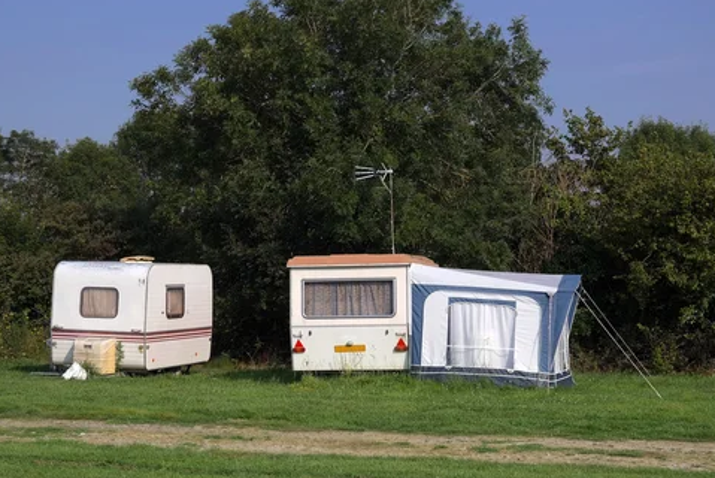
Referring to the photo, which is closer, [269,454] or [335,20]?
[269,454]

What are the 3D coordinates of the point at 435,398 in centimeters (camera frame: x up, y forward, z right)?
(-245, 1499, 119)

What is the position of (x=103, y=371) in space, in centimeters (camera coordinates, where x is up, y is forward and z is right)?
(-257, 1898, -494)

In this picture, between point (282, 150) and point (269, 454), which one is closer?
point (269, 454)

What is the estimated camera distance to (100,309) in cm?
1952

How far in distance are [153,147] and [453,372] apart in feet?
40.2

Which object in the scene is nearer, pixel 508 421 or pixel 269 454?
pixel 269 454

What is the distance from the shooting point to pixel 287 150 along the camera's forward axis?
2364cm

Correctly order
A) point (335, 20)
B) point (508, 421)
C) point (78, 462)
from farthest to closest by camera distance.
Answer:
point (335, 20) > point (508, 421) > point (78, 462)

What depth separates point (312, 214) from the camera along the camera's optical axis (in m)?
23.1

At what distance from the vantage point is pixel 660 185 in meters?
21.0

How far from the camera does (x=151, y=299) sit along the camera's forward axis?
19427 mm

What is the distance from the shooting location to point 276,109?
77.0 ft

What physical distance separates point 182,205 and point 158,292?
4.64 metres

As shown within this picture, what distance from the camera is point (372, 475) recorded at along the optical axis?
9127mm

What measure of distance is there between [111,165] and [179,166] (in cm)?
1630

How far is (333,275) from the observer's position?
56.7 feet

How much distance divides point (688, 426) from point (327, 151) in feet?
39.8

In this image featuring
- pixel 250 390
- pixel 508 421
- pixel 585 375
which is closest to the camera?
pixel 508 421

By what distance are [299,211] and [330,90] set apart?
117 inches

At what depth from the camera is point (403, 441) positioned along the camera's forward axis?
37.5ft

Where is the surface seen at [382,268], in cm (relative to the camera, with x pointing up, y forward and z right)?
(-51, 1712, 45)

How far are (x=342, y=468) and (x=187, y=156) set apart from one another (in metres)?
16.2
